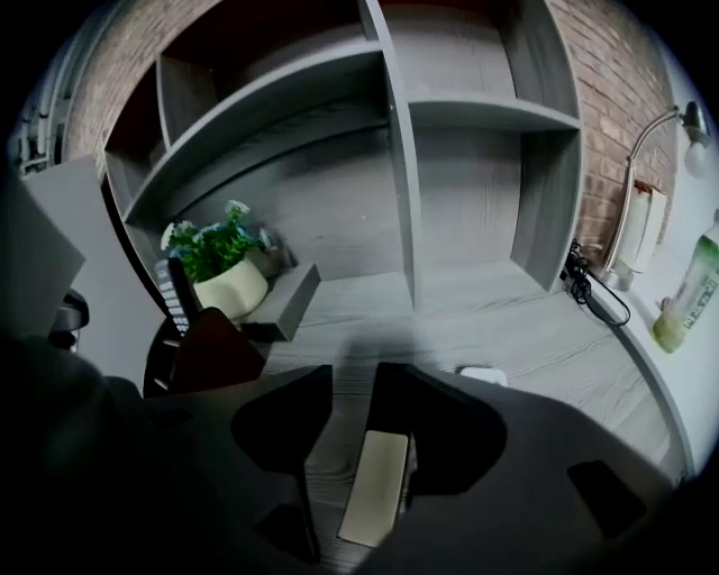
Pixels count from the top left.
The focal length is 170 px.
Pixel <315, 216> — depth (mm)?
About 310 millimeters

Pixel <288, 277> — depth (mm)?
About 337 millimeters

Pixel <231, 304> — depth (mm)?
About 235 millimeters

